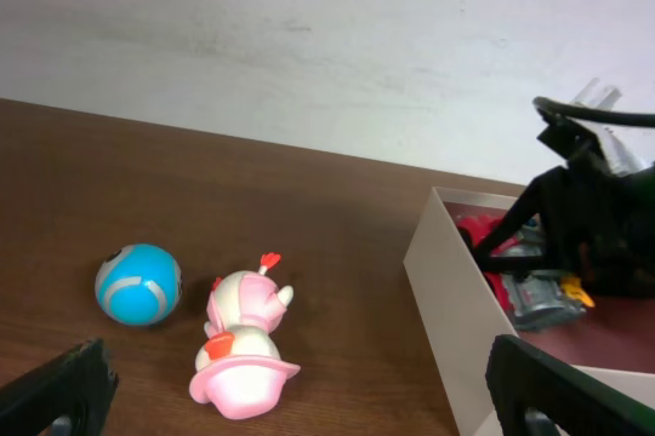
If we only count the gripper's forward direction, how far is the pink-and-white toy from the fingertips? Approximately 94 mm
Can you confirm the jaws are lined up with the pink-and-white toy to within 50 mm? True or false? False
The blue ball sits on which side of the fingers, left or right? Left
How far in front of the end effector tip, along its axis, is the blue ball? Approximately 151 mm
